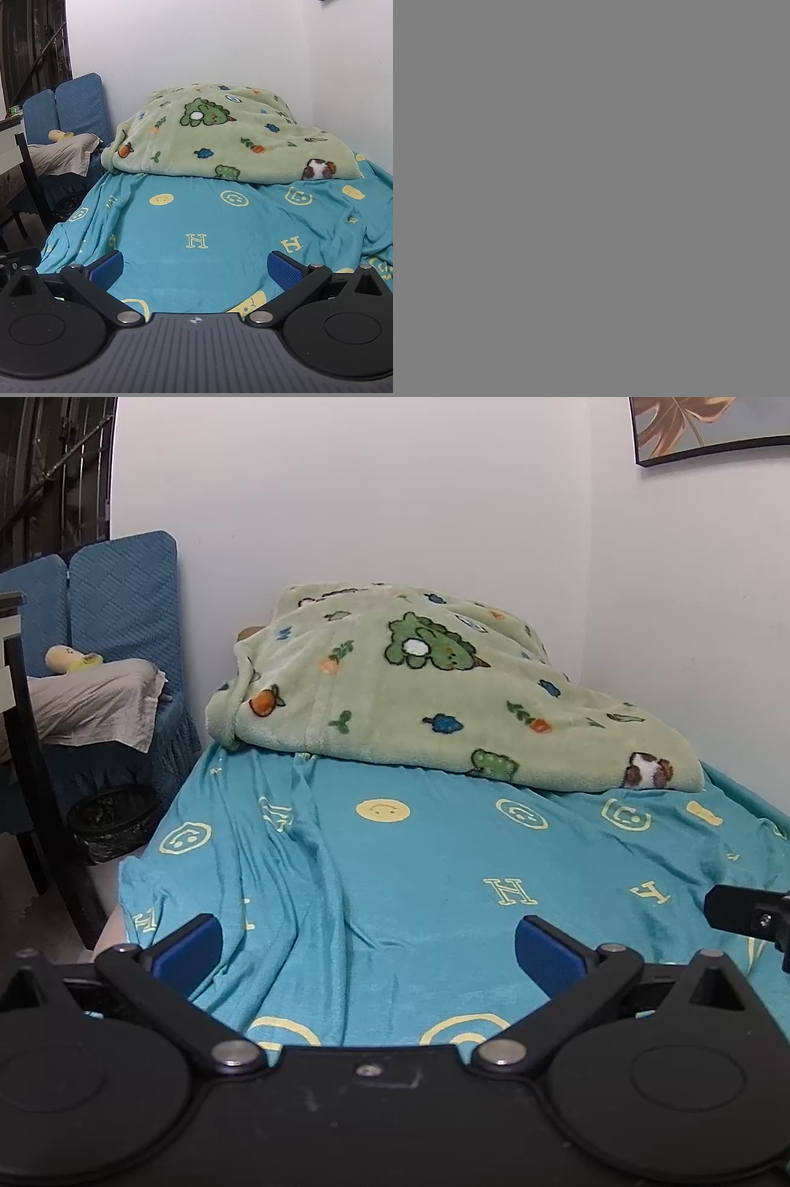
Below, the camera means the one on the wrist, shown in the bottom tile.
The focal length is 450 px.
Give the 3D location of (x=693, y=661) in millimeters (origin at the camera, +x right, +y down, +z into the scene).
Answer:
(717, -319, 880)

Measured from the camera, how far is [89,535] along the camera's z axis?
105.5cm

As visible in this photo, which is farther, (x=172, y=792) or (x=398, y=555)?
(x=398, y=555)

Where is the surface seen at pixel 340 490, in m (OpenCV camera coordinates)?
(-0.143, -0.877, 1.090)

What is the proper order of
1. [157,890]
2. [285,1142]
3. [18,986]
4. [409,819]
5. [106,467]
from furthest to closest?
[106,467] > [409,819] > [157,890] > [18,986] > [285,1142]

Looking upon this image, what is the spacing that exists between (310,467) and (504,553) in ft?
2.085

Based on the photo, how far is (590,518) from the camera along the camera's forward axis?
1.192 meters

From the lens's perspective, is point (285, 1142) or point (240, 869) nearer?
point (285, 1142)

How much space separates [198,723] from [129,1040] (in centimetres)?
136.8

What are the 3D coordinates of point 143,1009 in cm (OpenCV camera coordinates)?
(-4.4, 3.8, 6.4)

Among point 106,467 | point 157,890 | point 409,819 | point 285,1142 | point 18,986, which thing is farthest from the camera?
point 106,467

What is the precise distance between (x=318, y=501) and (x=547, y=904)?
1.217 m

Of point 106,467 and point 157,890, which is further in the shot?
point 106,467

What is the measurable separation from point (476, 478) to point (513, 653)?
2.236ft

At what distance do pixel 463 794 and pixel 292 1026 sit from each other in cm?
42.9

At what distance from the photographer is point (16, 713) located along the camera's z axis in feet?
1.829

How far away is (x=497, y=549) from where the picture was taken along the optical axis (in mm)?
1222

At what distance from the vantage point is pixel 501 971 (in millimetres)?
340

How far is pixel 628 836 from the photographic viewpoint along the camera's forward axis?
554 mm

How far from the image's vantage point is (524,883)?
1.495 feet

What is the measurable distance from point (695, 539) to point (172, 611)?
54.51 inches

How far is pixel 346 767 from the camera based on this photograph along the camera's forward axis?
27.82 inches

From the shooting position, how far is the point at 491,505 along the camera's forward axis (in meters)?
1.159
